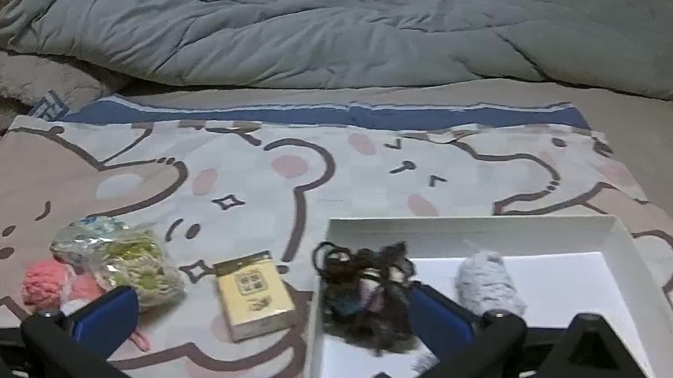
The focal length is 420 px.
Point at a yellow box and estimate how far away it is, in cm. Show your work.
Location: (257, 304)
Edges: (222, 303), (286, 287)
Size in pixels = √((286 - 222)² + (303 - 287)²) = 66 px
Real size ≈ 5.5 cm
Depth = focal length · real size / size in pixels = 420 · 5.5 / 66 = 35.0 cm
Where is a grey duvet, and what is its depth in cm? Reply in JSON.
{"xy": [413, 7], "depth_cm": 73.8}
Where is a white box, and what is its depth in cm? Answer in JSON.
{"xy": [569, 265], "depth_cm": 34.7}
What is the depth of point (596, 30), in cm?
67.5
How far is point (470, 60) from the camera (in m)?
0.70
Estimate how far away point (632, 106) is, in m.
0.61
